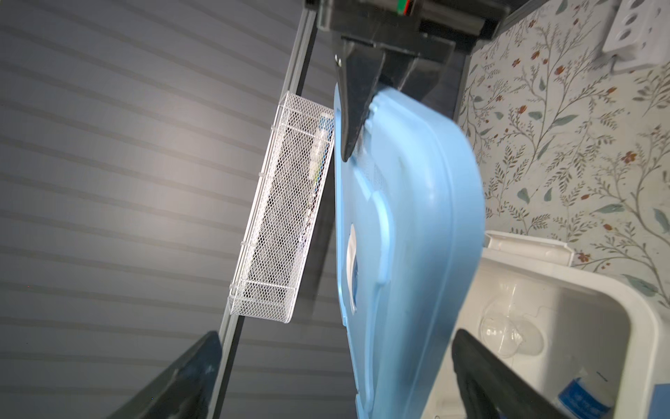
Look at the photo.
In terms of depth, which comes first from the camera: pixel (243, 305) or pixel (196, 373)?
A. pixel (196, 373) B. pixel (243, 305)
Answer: A
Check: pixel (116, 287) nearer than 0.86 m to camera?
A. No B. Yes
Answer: B
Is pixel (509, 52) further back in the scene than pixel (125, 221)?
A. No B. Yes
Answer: B
